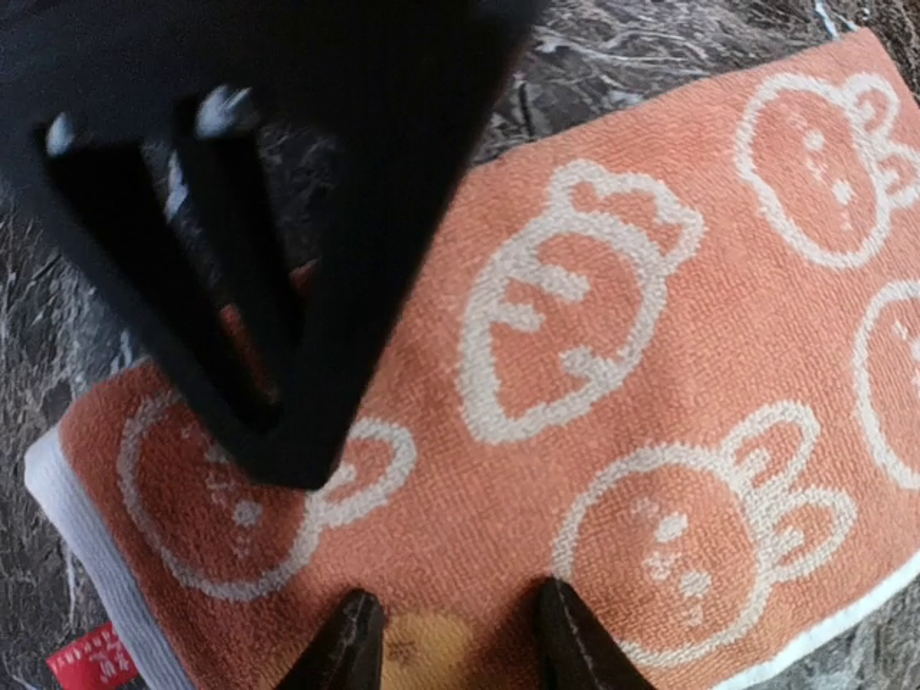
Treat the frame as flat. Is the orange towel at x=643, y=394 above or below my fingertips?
Above

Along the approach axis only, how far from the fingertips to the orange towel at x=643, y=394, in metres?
0.019 m

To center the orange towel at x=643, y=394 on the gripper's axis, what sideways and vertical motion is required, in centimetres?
Right 3.6 cm, then up 4.1 cm

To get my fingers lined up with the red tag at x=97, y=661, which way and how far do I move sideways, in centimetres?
Left 11.6 cm

